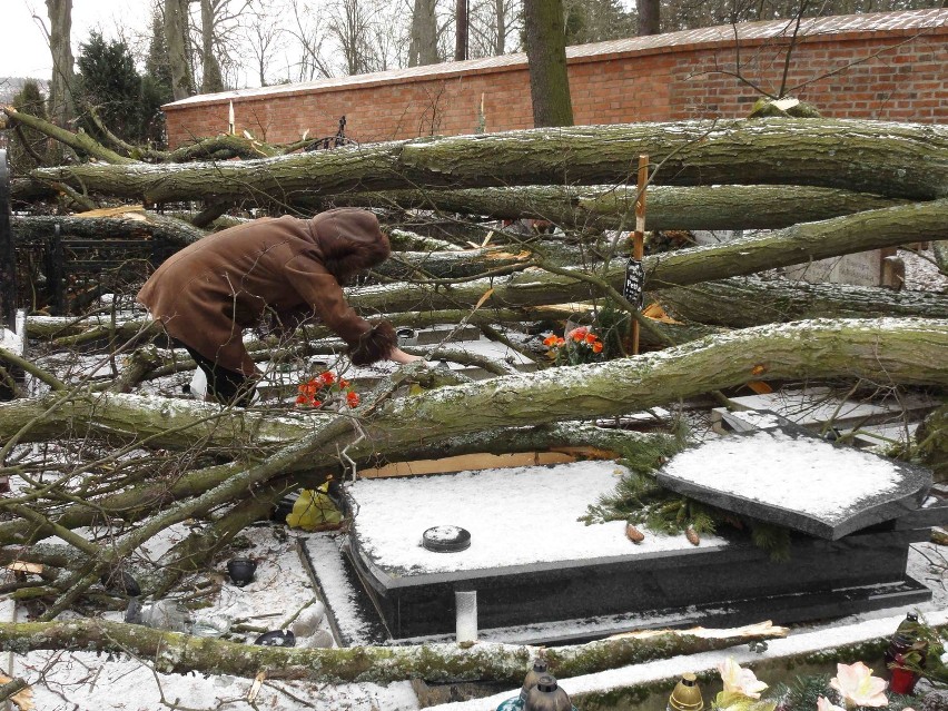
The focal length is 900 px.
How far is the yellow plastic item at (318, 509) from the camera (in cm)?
399.6
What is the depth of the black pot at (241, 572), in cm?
352.9
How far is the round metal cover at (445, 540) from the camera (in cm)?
303.7
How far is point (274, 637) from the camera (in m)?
2.965
